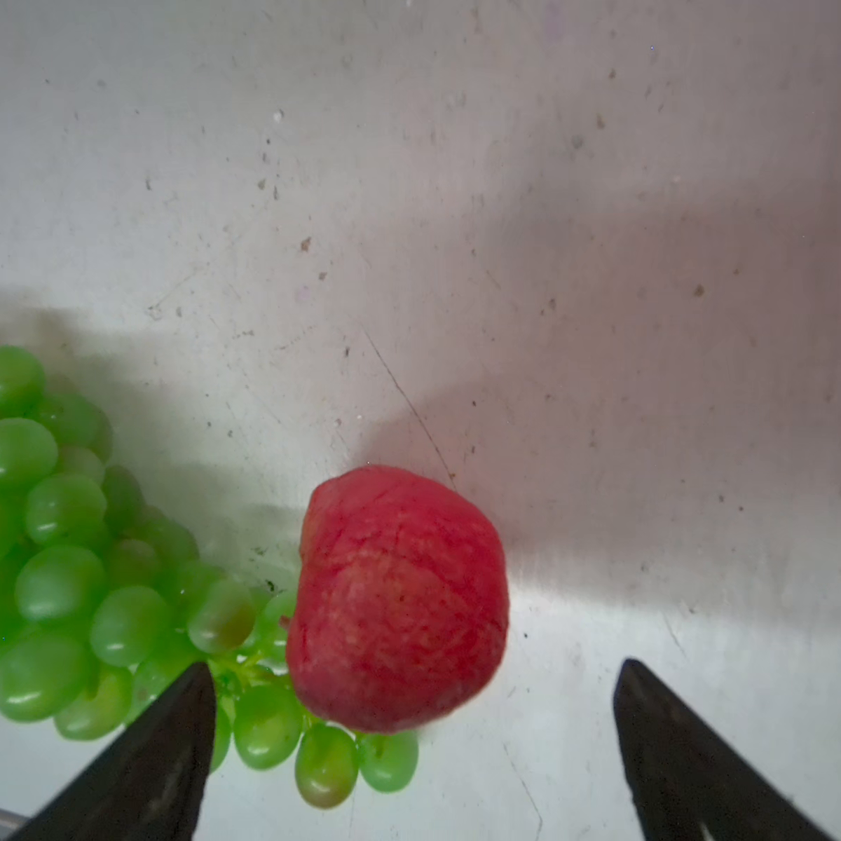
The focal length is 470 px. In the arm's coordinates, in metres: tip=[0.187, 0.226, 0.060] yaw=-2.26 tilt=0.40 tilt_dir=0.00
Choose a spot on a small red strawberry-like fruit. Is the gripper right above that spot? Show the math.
Small red strawberry-like fruit: at (397, 596)
Going straight down, the gripper lands at: (404, 686)
Error right in the picture ≈ -0.001 m
Error up in the picture ≈ 0.019 m
Picture right, in the arm's axes = (cos(yaw), sin(yaw)) = (cos(-2.26), sin(-2.26)) = (-0.636, -0.772)
Picture up, in the arm's axes = (-sin(yaw), cos(yaw)) = (0.772, -0.636)
Move = error right × picture right + error up × picture up = -0.001 × (-0.636, -0.772) + 0.019 × (0.772, -0.636) = (0.015, -0.011) m
Target = tip + move = (0.187, 0.226) + (0.015, -0.011) = (0.202, 0.215) m
Length of the move = √(0.015² + (-0.011)²) = 0.019 m
Lined up (within 0.02 m)? 0.019 < 0.02, so yes
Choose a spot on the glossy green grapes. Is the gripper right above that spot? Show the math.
Glossy green grapes: at (15, 554)
Going straight down, the gripper lands at: (404, 686)
Error right in the picture ≈ -0.105 m
Error up in the picture ≈ 0.012 m
Picture right, in the arm's axes = (cos(yaw), sin(yaw)) = (cos(-2.26), sin(-2.26)) = (-0.636, -0.772)
Picture up, in the arm's axes = (-sin(yaw), cos(yaw)) = (0.772, -0.636)
Move = error right × picture right + error up × picture up = -0.105 × (-0.636, -0.772) + 0.012 × (0.772, -0.636) = (0.076, 0.073) m
Target = tip + move = (0.187, 0.226) + (0.076, 0.073) = (0.263, 0.299) m
Length of the move = √(0.076² + 0.073²) = 0.105 m
Lined up (within 0.02 m)? 0.105 ≥ 0.02, so no
